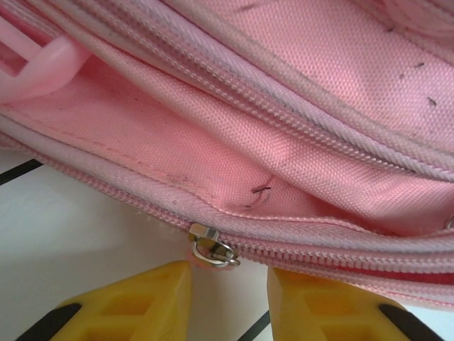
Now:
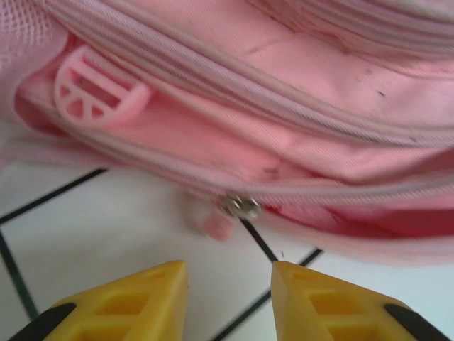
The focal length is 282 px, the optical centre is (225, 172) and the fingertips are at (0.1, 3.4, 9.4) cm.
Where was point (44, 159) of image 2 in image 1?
out of view
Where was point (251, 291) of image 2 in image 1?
[249, 318]
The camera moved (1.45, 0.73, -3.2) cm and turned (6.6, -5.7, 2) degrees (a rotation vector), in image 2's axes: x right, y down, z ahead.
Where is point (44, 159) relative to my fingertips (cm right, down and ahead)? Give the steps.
Match in image 1: out of view, so can't triangulate
Depth by eye: about 14.0 cm
Right of the camera = (x - centre x) * depth / focal length = (44 - 225) * 14.0 / 282 = -9.0 cm
Down from the camera = (y - centre y) * depth / focal length = (159 - 172) * 14.0 / 282 = -0.6 cm
Offset = (right, down, depth) - fingertips = (-9.0, -0.6, 14.0) - (0.1, 3.4, 9.4) = (-9.1, -4.0, 4.6) cm
Would the fingertips close on that exact spot? no
